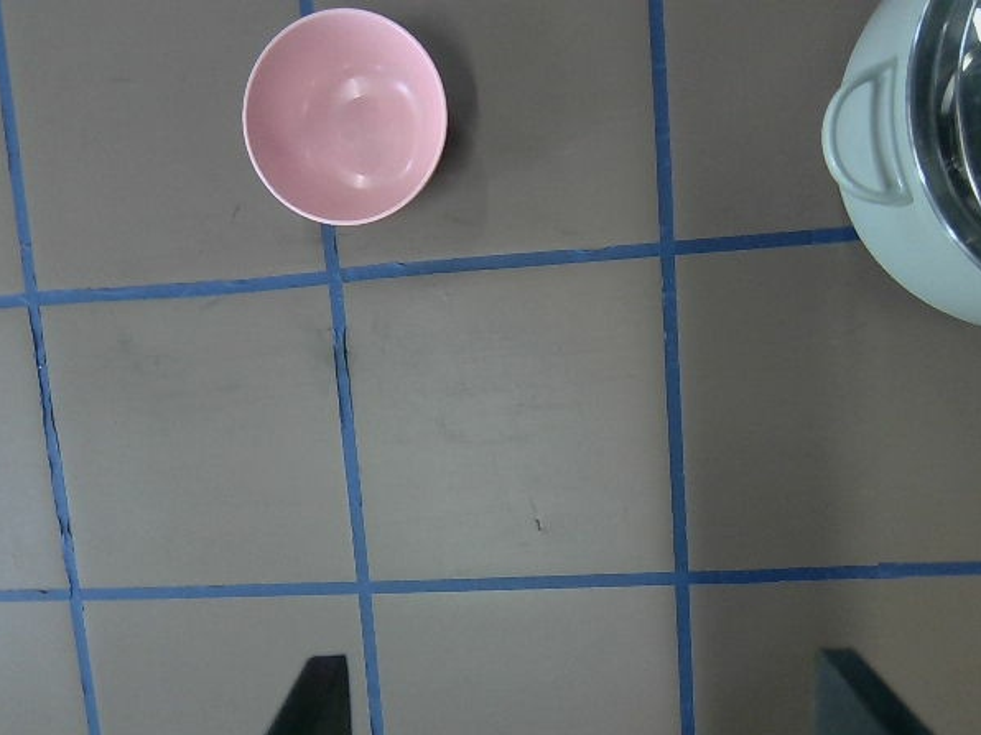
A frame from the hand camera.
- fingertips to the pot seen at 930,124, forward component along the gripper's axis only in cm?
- ~23.9 centimetres
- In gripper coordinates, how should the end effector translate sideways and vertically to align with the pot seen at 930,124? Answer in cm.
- 19.6 centimetres right, 17.1 centimetres up
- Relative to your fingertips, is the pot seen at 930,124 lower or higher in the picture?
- higher
